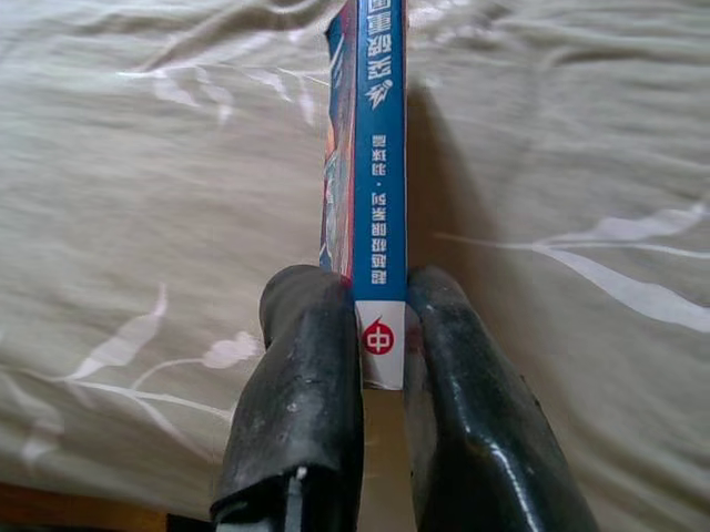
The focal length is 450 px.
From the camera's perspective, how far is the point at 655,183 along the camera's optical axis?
229 millimetres

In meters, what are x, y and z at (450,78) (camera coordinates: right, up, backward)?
(0.064, 0.116, -0.280)

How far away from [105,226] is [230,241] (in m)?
0.087

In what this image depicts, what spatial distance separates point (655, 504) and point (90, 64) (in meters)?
0.441

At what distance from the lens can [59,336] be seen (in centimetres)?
26.6

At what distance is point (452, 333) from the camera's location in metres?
0.068

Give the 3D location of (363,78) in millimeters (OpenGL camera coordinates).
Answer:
(3, 42, -102)

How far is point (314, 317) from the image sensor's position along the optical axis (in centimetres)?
7.3

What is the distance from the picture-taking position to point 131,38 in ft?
1.118

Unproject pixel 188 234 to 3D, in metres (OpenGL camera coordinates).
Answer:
(-0.099, 0.016, -0.272)

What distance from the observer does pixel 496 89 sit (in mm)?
272

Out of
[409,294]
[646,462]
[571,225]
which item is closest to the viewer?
[409,294]

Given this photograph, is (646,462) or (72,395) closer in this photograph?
(646,462)

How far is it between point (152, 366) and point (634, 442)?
245 millimetres

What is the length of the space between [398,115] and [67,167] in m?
0.294

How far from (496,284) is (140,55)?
0.304 meters

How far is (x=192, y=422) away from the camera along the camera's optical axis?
0.785ft

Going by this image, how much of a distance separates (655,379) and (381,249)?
180mm

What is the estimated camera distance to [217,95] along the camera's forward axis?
30.8 centimetres

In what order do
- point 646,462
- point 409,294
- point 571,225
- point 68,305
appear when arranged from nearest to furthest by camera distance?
point 409,294 → point 646,462 → point 571,225 → point 68,305

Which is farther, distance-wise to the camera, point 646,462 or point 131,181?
point 131,181

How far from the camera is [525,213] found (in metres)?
0.237

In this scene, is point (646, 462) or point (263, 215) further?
point (263, 215)
